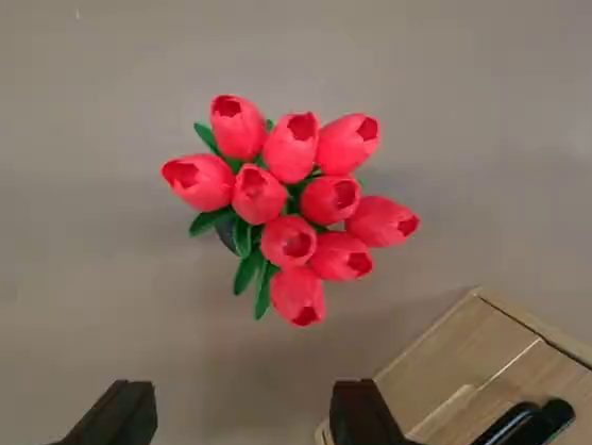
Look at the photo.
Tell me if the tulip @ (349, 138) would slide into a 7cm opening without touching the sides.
Yes

